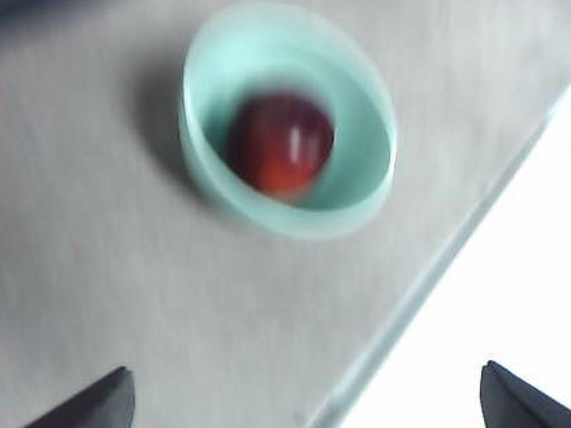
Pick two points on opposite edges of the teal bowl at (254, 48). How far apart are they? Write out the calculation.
Real size ~ 12.0 cm
Endpoints: (179, 108), (394, 132)
Apparent size = sqrt((394 - 179)**2 + (132 - 108)**2) = 216 px
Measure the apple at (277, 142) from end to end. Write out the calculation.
Real size ~ 5.3 cm
Endpoints: (251, 186), (305, 98)
Apparent size = sqrt((305 - 251)**2 + (186 - 98)**2) = 103 px
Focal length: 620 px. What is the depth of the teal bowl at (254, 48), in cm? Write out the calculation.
Distance = focal length * real size / apparent size = 620 * 12.0 / 216 = 34.4 cm
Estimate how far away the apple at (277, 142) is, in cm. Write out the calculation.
Distance = focal length * real size / apparent size = 620 * 5.3 / 103 = 31.9 cm
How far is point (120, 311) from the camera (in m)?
0.29
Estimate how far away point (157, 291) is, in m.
0.30
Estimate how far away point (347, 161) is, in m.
0.36
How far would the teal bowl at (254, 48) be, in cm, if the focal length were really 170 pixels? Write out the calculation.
Distance = focal length * real size / apparent size = 170 * 12.0 / 216 = 9.4 cm
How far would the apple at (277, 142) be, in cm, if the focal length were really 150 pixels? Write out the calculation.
Distance = focal length * real size / apparent size = 150 * 5.3 / 103 = 7.7 cm
